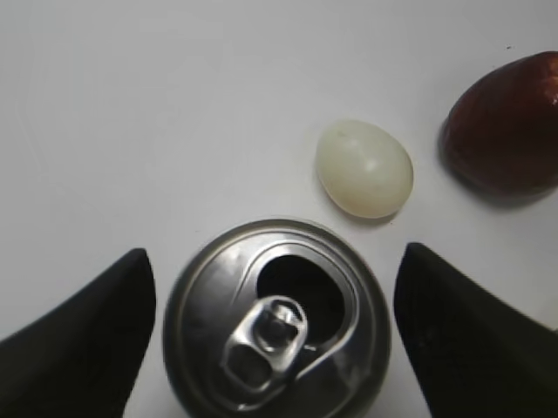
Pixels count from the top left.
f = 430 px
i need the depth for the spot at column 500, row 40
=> About 9 inches from the camera.
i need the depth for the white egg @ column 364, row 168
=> About 7 inches from the camera.
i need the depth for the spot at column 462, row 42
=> About 9 inches from the camera.
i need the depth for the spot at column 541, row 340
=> About 3 inches from the camera.
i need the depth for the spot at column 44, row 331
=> About 3 inches from the camera.
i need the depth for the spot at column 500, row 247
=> About 8 inches from the camera.
